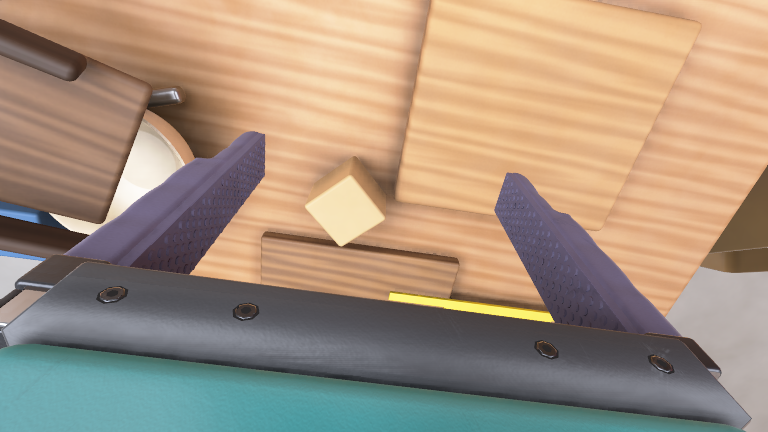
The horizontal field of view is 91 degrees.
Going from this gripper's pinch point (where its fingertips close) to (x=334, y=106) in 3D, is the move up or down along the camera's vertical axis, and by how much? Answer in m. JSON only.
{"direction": "up", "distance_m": 0.070}

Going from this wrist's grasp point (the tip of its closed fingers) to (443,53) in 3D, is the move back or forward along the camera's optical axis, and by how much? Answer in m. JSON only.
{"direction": "forward", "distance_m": 0.078}

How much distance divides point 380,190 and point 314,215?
0.068m

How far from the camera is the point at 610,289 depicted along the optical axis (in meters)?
0.117

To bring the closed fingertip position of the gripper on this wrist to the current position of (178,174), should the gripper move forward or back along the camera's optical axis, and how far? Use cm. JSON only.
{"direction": "back", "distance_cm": 6.8}

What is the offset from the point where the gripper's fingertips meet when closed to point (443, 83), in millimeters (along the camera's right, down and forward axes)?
(46, -80, 88)

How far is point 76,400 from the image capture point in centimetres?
5.1

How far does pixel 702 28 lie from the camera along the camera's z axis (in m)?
0.294

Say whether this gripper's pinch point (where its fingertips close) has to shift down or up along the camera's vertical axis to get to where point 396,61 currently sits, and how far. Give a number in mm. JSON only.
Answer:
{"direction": "up", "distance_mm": 102}

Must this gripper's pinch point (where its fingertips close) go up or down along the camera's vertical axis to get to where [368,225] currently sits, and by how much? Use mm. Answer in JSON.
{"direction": "down", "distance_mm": 31}

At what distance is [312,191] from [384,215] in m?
0.068

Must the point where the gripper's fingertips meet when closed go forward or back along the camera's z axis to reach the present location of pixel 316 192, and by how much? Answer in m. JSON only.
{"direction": "forward", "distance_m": 0.115}

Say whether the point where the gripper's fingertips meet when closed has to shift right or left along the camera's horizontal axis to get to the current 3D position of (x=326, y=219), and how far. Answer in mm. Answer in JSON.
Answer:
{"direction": "left", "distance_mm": 49}

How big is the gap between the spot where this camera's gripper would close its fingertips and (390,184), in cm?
15.1

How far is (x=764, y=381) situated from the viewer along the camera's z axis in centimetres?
165.3

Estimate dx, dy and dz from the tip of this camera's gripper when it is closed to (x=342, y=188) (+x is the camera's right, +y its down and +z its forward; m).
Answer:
(-0.034, 0.001, 0.098)

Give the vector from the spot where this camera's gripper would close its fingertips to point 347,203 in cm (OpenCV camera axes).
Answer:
(-3.0, 1.3, 10.4)

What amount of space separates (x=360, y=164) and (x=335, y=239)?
70mm

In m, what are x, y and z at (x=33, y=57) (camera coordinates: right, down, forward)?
(-0.163, -0.074, 0.177)

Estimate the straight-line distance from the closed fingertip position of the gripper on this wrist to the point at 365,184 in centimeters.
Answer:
11.4
